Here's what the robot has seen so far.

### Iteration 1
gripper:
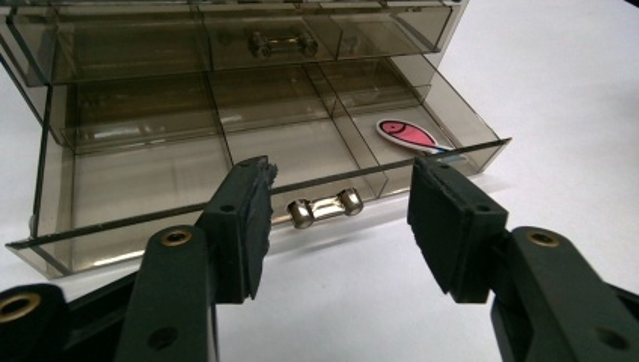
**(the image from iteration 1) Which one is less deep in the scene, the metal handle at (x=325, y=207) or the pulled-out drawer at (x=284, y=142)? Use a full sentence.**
Out of the metal handle at (x=325, y=207) and the pulled-out drawer at (x=284, y=142), closest to the camera is the metal handle.

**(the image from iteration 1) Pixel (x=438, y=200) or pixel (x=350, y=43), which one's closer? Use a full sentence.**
From the camera's viewpoint, the closer of pixel (x=350, y=43) and pixel (x=438, y=200) is pixel (x=438, y=200).


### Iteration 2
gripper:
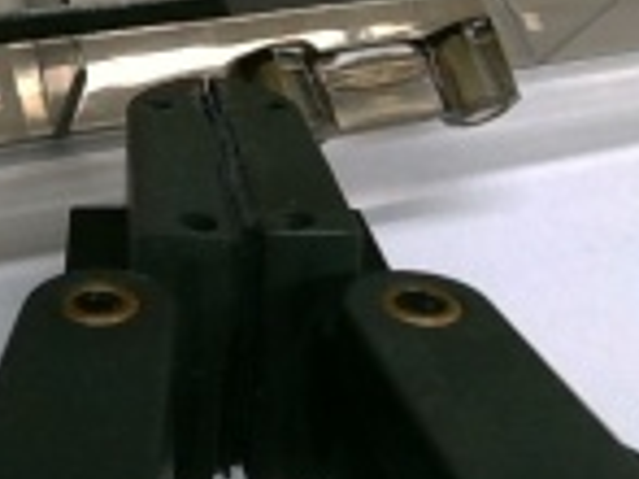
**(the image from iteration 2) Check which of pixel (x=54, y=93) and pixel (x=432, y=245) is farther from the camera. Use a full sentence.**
Depth comparison of pixel (x=54, y=93) and pixel (x=432, y=245): the farther is pixel (x=432, y=245).

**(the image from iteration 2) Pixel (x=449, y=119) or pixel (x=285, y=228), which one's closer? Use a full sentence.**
When pixel (x=285, y=228) and pixel (x=449, y=119) are compared by distance to the camera, the closer is pixel (x=285, y=228).

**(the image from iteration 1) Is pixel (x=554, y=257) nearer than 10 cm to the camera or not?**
yep

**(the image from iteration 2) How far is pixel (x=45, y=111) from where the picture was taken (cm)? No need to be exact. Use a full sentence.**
From the lens, pixel (x=45, y=111) is about 11 cm away.

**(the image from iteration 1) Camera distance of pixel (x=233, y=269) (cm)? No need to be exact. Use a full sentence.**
The camera sees pixel (x=233, y=269) at a depth of 8 cm.

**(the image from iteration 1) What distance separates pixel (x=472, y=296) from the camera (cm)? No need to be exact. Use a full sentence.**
The z-distance from the camera to pixel (x=472, y=296) is 8 cm.

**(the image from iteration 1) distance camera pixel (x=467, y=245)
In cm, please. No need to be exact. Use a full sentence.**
From the lens, pixel (x=467, y=245) is about 8 cm away.

